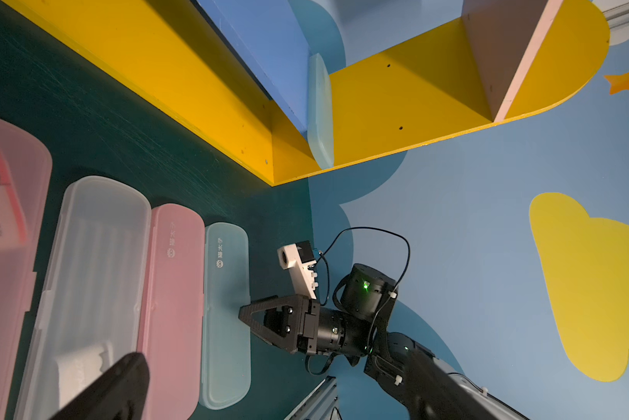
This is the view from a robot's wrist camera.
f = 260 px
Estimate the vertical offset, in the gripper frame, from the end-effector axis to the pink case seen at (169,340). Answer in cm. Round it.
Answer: Down by 15 centimeters
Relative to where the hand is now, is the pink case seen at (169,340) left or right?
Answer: Left
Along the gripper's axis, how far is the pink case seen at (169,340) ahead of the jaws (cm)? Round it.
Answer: ~12 centimeters
